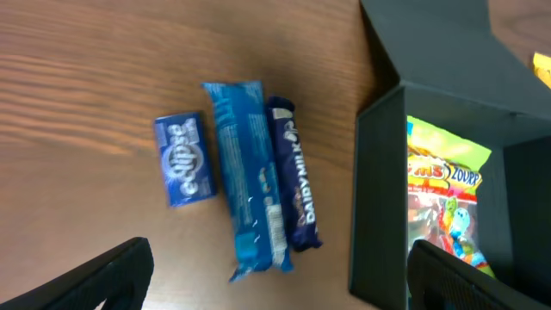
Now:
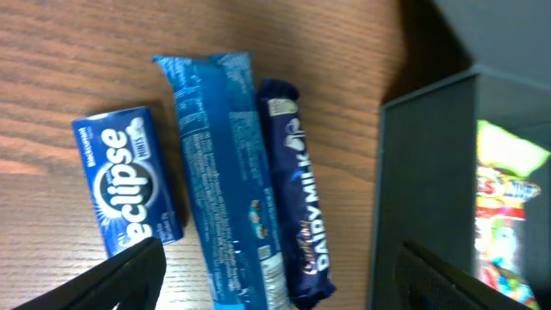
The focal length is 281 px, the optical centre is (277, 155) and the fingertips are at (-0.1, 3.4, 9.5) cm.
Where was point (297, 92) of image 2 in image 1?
[293, 105]
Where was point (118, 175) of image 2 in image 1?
[178, 152]
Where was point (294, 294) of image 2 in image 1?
[291, 239]
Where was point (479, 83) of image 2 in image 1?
[405, 93]
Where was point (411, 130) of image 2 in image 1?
[373, 130]
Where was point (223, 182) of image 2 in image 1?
[242, 156]
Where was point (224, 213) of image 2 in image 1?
[243, 175]
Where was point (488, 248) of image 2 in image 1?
[448, 223]
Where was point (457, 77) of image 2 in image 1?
[394, 90]
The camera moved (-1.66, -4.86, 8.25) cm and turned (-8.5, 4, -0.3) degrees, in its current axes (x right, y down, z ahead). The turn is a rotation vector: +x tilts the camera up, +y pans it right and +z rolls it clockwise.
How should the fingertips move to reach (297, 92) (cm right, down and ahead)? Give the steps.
In image 1: (293, 105)
Lens distortion: small
Corrected for the turn = (293, 105) rotated by (8.5, -4, 0.3) degrees = (274, 61)
Shift in y = 61 - 92 = -31 px
Pixels from centre = 61 - 155 = -94 px
Depth = (focal length * move down - pixels from centre * move ahead) / shift = (281 * (-4.86) - (-94) * 8.25) / (-31) = (-1365.66 - (-775.5)) / (-31) = -590.16 / (-31) = 19.0 cm
Right of the camera = (x - centre x) * depth / focal length = (297 - 277) * 19.0 / 281 = 1.4 cm
Down from the camera = (y - centre y) * depth / focal length = (92 - 155) * 19.0 / 281 = -4.3 cm
From the fingertips = (right, down, depth) - fingertips = (1.4, -4.3, 19.0) - (-0.1, 3.4, 9.5) = (1.5, -7.7, 9.5) cm
Between the fingers? no
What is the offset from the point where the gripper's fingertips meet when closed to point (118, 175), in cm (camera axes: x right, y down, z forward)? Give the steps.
In image 1: (178, 152)
Lens distortion: small
Corrected for the turn = (178, 152) rotated by (8.5, -4, 0.3) degrees = (154, 109)
Shift in y = 109 - 175 = -66 px
Pixels from centre = 109 - 155 = -46 px
Depth = (focal length * move down - pixels from centre * move ahead) / shift = (281 * (-4.86) - (-46) * 8.25) / (-66) = (-1365.66 - (-379.5)) / (-66) = -986.16 / (-66) = 14.9 cm
Right of the camera = (x - centre x) * depth / focal length = (118 - 277) * 14.9 / 281 = -8.4 cm
Down from the camera = (y - centre y) * depth / focal length = (175 - 155) * 14.9 / 281 = 1.1 cm
From the fingertips = (right, down, depth) - fingertips = (-8.4, 1.1, 14.9) - (-0.1, 3.4, 9.5) = (-8.3, -2.3, 5.4) cm
Between the fingers? no
